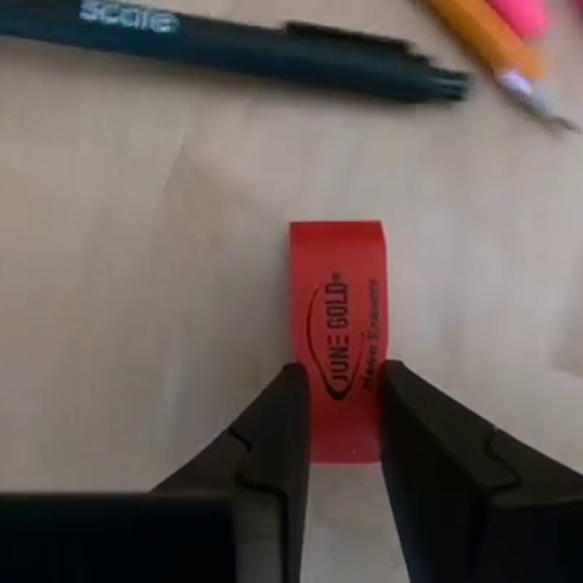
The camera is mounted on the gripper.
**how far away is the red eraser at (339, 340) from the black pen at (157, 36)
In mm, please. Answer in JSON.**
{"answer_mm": 73}

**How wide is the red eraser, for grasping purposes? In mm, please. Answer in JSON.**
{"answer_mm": 18}

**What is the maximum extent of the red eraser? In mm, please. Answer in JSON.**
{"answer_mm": 48}

